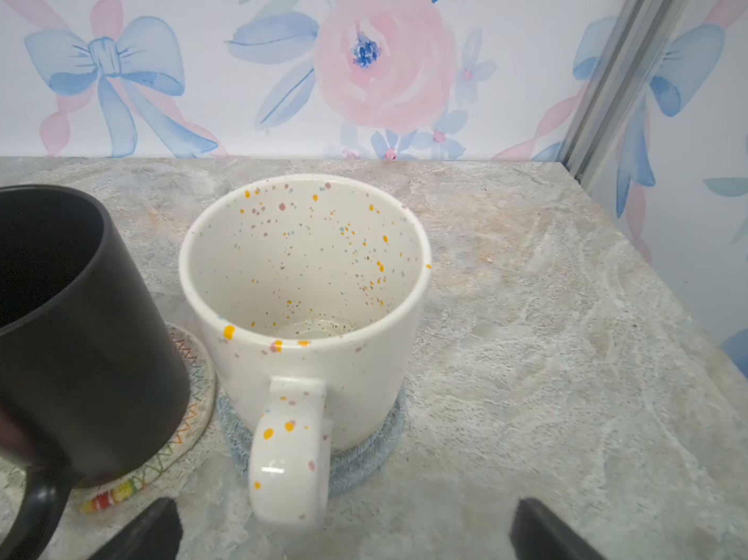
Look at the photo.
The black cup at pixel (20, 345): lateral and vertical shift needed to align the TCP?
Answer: 9.9 cm left and 3.3 cm up
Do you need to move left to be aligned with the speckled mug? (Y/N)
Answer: Y
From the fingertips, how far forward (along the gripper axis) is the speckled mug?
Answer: roughly 10.9 cm
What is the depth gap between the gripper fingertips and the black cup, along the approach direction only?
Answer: roughly 2.7 cm
